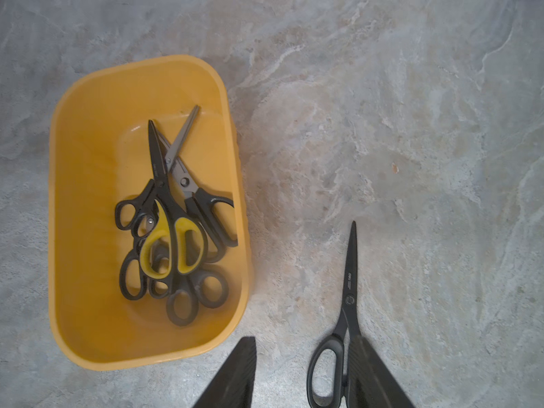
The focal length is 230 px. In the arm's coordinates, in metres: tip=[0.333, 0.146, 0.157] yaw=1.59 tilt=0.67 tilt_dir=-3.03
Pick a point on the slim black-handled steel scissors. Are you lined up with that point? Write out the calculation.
Slim black-handled steel scissors: pixel (333, 342)
Where the gripper would land if lowered vertically: (313, 298)
Error right in the image ≈ 0.020 m
Error up in the image ≈ -0.037 m
Image right, in the arm's axes = (cos(yaw), sin(yaw)) = (cos(1.59), sin(1.59)) = (-0.019, 1.000)
Image up, in the arm's axes = (-sin(yaw), cos(yaw)) = (-1.000, -0.019)
Move = error right · image right + error up · image up = 0.020 · (-0.019, 1.000) + (-0.037) · (-1.000, -0.019) = (0.037, 0.021) m
Goal = tip + move = (0.333, 0.146) + (0.037, 0.021) = (0.370, 0.167) m
Distance to move = √(0.037² + 0.021²) = 0.043 m
Lined up (within 0.02 m)? 0.043 ≥ 0.02, so no
